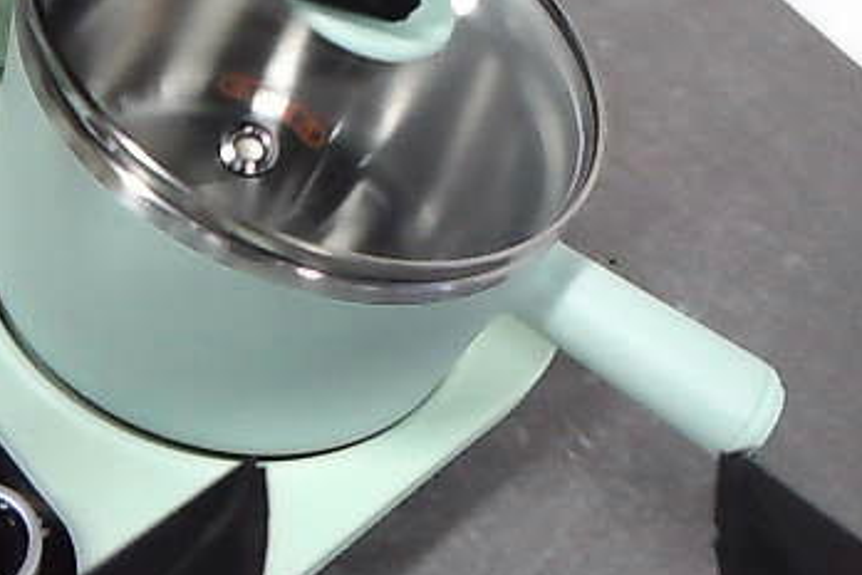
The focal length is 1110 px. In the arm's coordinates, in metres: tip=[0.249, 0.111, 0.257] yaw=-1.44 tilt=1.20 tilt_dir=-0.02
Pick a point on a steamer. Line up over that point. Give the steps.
Steamer: pixel (174, 306)
Going straight down, the gripper lands: below the picture
Offset right in the picture: about -0.037 m
Offset up in the picture: about 0.109 m
Picture right, in the arm's axes = (cos(yaw), sin(yaw)) = (cos(-1.44), sin(-1.44)) = (0.130, -0.991)
Picture up, in the arm's axes = (-sin(yaw), cos(yaw)) = (0.991, 0.130)
Move = offset right * picture right + offset up * picture up = -0.037 * (0.130, -0.991) + 0.109 * (0.991, 0.130) = (0.103, 0.051) m
New position = tip + move = (0.249, 0.111) + (0.103, 0.051) = (0.352, 0.162) m
Distance to move = sqrt(0.103^2 + 0.051^2) = 0.115 m
Lined up to begin with (within 0.02 m)? 0.115 >= 0.02, so no
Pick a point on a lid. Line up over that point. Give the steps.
Lid: pixel (345, 117)
Going straight down, the gripper lands: below the picture
Offset right in the picture: about -0.003 m
Offset up in the picture: about 0.196 m
Picture right, in the arm's axes = (cos(yaw), sin(yaw)) = (cos(-1.44), sin(-1.44)) = (0.130, -0.991)
Picture up, in the arm's axes = (-sin(yaw), cos(yaw)) = (0.991, 0.130)
Move = offset right * picture right + offset up * picture up = -0.003 * (0.130, -0.991) + 0.196 * (0.991, 0.130) = (0.194, 0.028) m
New position = tip + move = (0.249, 0.111) + (0.194, 0.028) = (0.443, 0.139) m
Distance to move = sqrt(0.194^2 + 0.028^2) = 0.196 m
Lined up to begin with (within 0.02 m)? 0.196 >= 0.02, so no
